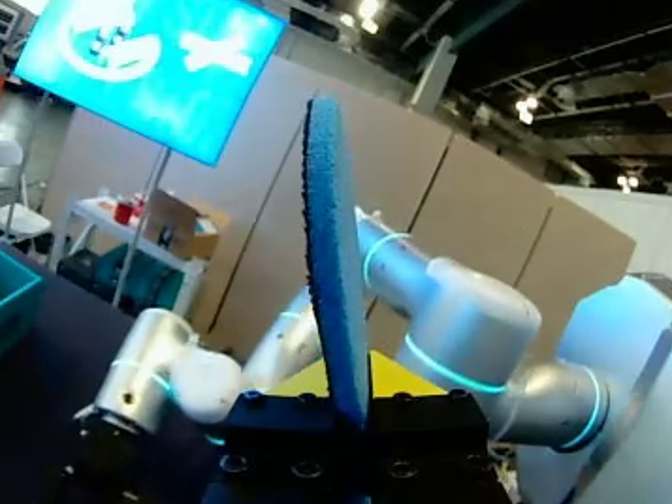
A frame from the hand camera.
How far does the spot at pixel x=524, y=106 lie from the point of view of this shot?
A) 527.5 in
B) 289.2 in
B
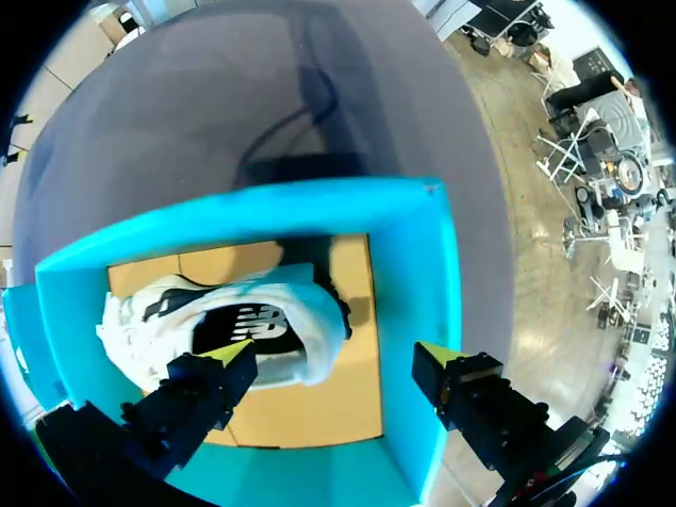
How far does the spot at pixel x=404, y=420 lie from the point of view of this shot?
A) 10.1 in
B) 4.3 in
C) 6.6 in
C
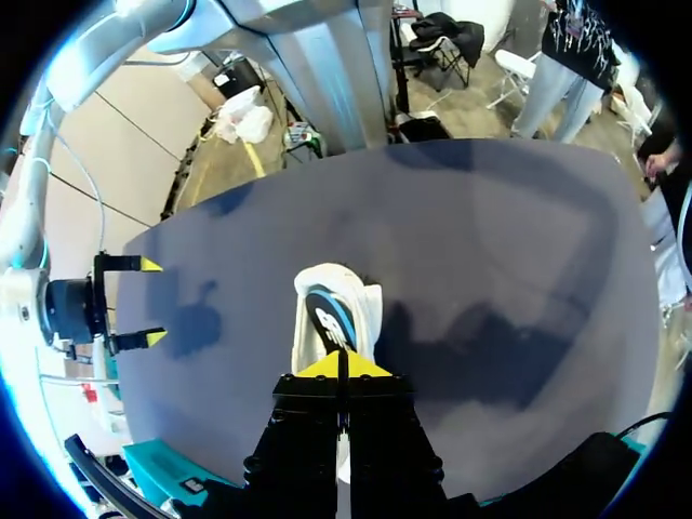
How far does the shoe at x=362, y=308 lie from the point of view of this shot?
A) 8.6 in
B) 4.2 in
A
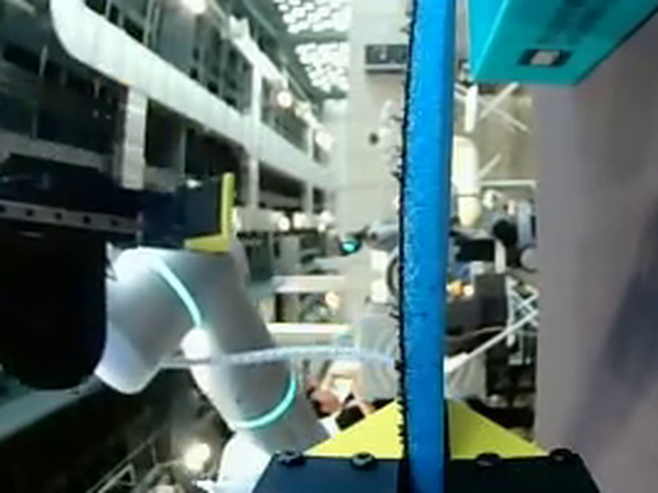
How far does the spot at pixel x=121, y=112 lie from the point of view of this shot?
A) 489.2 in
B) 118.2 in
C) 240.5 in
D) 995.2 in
C
